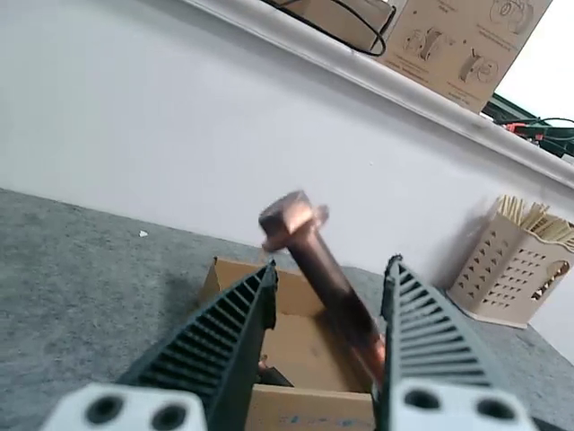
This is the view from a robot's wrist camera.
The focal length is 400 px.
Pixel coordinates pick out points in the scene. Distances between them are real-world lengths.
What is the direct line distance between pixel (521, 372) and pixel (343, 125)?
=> 43.5 centimetres
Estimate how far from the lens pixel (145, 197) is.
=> 47.1 centimetres
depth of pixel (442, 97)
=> 47.9 centimetres
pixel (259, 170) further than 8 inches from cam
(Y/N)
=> Y
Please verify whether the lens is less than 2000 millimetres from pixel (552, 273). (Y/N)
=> Y
